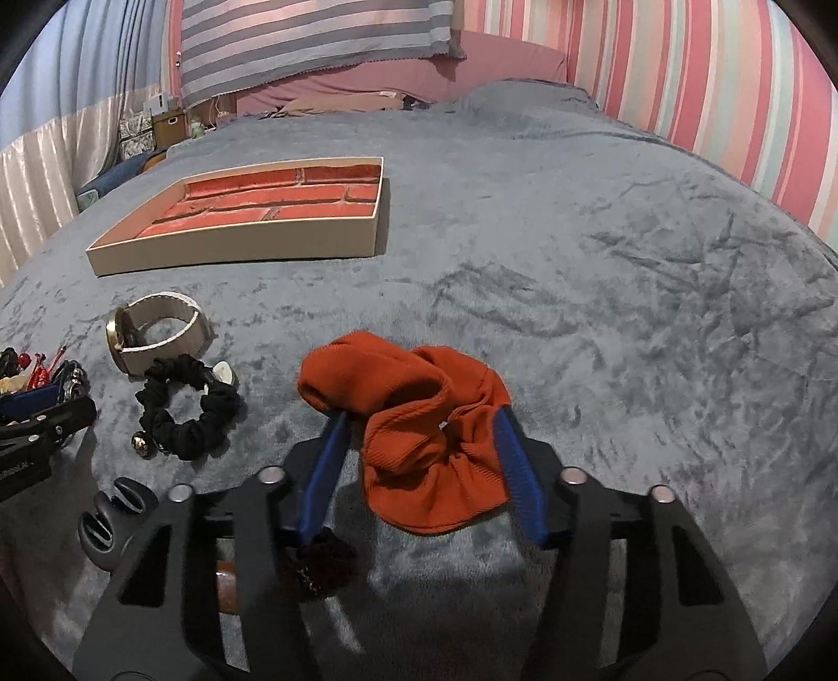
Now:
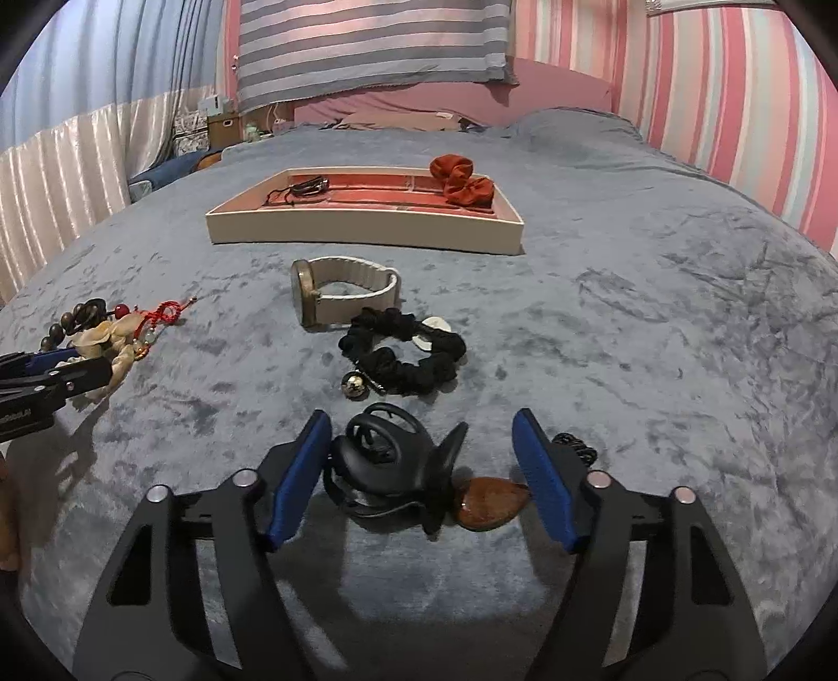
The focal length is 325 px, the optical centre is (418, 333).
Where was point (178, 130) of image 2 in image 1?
[124, 133]
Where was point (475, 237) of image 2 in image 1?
[318, 242]
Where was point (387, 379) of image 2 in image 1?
[162, 441]
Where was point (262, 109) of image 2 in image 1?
[205, 103]
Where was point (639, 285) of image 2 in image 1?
[542, 280]
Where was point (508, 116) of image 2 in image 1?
[454, 91]
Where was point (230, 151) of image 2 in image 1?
[172, 150]
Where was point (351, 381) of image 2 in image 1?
[137, 441]
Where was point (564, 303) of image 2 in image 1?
[403, 324]
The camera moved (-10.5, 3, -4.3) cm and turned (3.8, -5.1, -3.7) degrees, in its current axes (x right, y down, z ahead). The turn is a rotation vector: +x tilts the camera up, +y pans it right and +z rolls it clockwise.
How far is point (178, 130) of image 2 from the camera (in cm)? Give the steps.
In image 1: (124, 133)
Lens distortion: too large to triangulate
Depth by eye ≈ 136.3 cm
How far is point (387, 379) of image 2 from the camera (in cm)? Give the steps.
In image 1: (162, 441)
Lens distortion: too large to triangulate
Depth by eye ≈ 16.8 cm
